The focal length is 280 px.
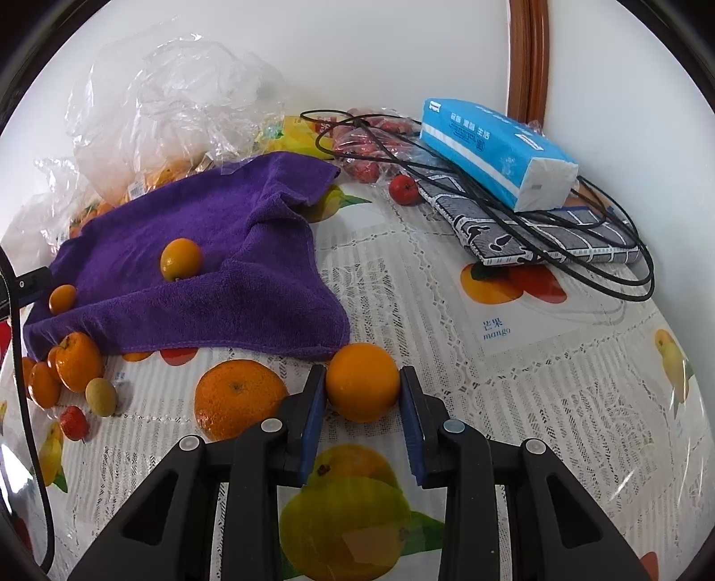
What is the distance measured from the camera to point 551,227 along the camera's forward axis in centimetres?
18.1

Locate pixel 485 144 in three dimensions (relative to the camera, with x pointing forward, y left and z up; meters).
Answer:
(0.187, -0.104, 0.134)

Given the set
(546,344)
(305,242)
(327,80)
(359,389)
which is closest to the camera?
(359,389)

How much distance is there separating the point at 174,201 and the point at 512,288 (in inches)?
14.11

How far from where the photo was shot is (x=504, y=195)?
19.2 centimetres

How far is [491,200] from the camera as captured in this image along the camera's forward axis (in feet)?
0.652

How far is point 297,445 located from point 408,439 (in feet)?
0.129

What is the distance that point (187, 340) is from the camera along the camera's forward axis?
0.139 meters

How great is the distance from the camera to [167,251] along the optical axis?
15.9 cm

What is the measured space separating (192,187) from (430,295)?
292 mm

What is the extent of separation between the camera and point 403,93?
0.355 m

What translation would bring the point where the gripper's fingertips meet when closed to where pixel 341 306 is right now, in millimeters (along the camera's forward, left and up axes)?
(24, 13, 35)

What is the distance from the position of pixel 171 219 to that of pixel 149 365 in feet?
0.652

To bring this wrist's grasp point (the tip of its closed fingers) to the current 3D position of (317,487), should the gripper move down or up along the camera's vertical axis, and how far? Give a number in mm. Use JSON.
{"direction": "down", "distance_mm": 40}

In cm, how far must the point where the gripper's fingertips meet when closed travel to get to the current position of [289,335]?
4.4

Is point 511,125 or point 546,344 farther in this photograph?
point 511,125

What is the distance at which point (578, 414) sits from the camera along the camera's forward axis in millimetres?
99

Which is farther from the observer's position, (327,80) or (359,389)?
(327,80)

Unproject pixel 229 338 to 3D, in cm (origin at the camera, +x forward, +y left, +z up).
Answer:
(13.9, 7.3, -1.9)

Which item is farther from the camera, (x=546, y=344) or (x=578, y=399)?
(x=546, y=344)

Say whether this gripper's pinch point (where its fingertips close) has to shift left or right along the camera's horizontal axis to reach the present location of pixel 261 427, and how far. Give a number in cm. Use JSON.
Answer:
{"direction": "left", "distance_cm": 3.2}

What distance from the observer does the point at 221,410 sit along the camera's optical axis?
0.089m

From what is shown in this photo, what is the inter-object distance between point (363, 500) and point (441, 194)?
0.215m

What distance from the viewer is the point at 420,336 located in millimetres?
139

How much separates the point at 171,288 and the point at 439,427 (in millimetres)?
145

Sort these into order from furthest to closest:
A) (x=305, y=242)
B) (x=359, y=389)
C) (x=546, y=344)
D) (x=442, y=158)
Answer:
(x=442, y=158)
(x=305, y=242)
(x=546, y=344)
(x=359, y=389)

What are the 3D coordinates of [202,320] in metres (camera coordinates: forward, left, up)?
(0.132, 0.087, -0.009)
